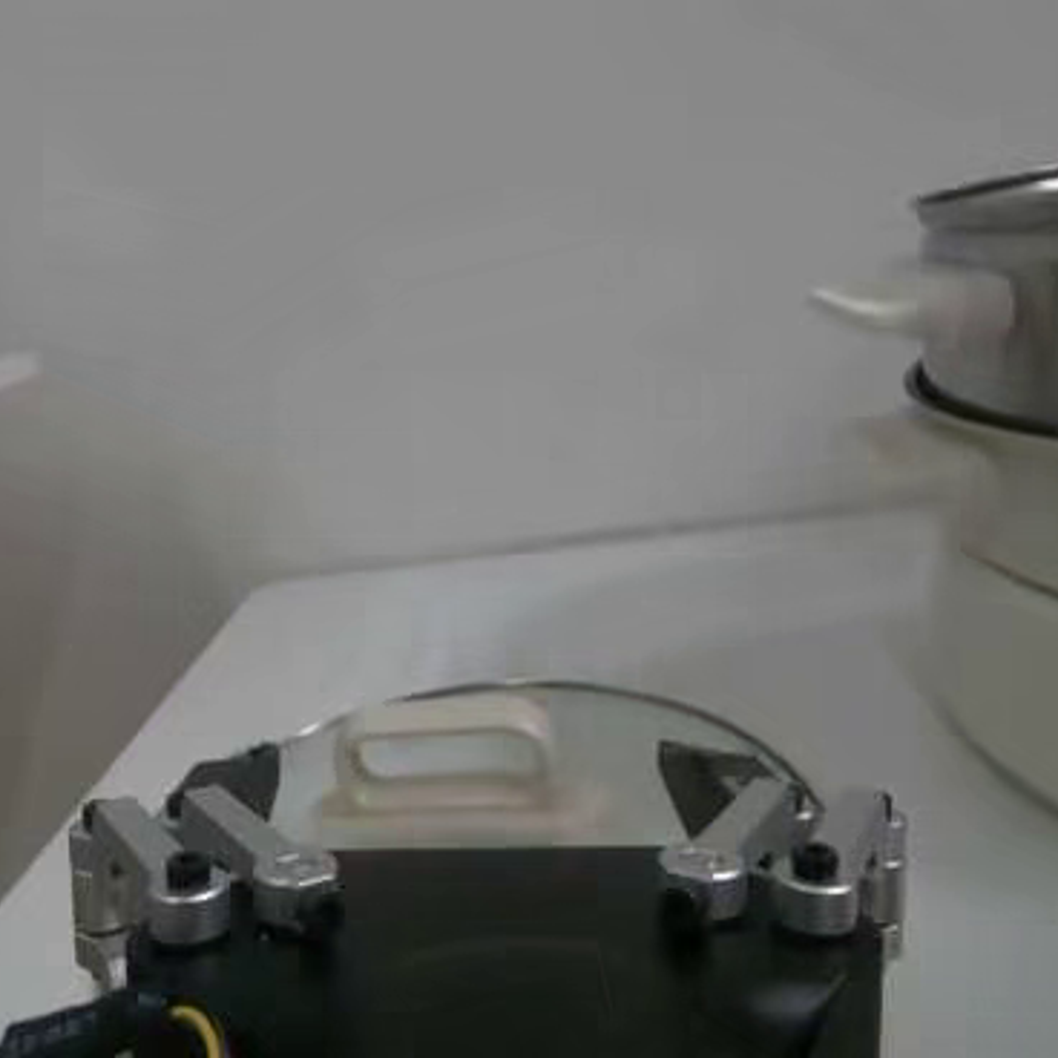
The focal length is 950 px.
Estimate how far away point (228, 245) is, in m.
0.680
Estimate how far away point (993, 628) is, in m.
0.347
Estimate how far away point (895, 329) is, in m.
0.318
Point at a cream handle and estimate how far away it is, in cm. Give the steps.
Position in the image: (935, 303)
Endpoints: (817, 306), (1013, 306)
Apparent span = 1013 - 817 = 196 px
Real span ≈ 6.4 cm
Depth = focal length * real span / apparent span = 950 * 6.4 / 196 = 31.0 cm
